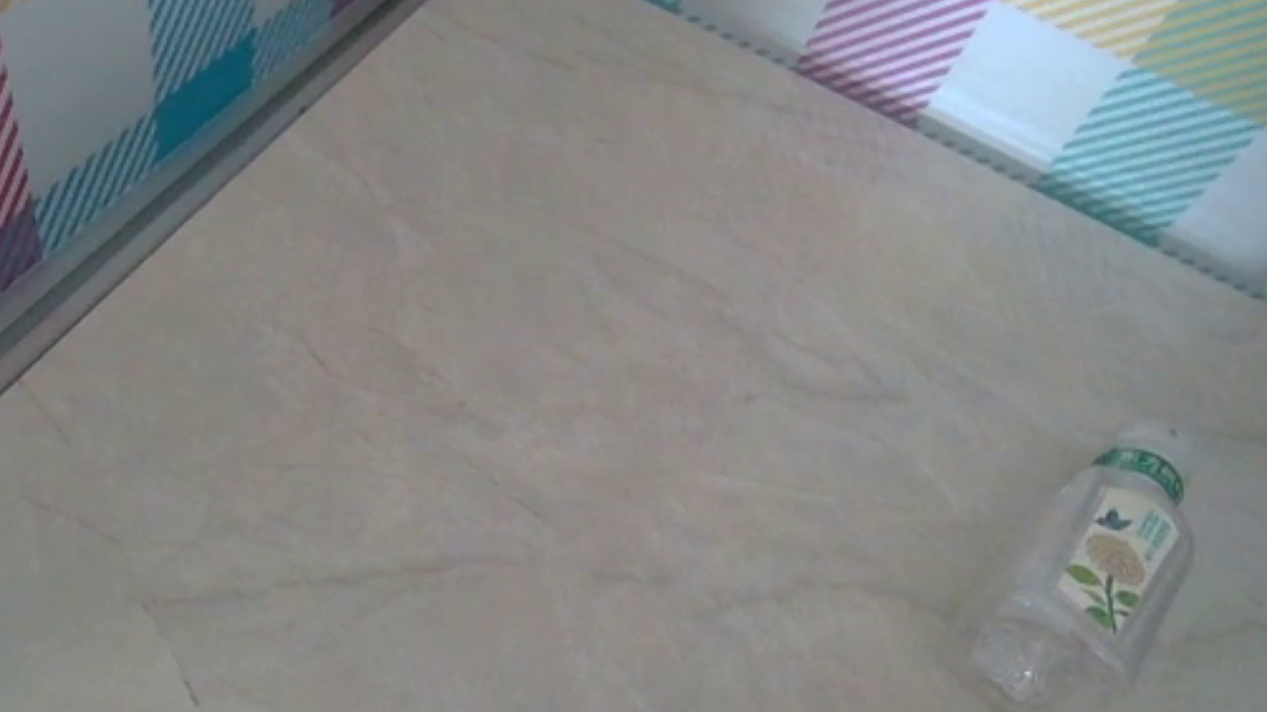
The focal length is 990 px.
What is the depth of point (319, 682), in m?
0.329
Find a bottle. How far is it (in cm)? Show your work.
Location: (1068, 619)
Edge pixels: (1035, 527), (1160, 621)
Span in pixels = sqrt((1160 - 1035)^2 + (621 - 527)^2) = 156 px
Real span ≈ 5.7 cm
Depth = focal length * real span / span in pixels = 990 * 5.7 / 156 = 36.2 cm
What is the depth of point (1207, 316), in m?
0.590
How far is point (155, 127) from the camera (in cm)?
48.8
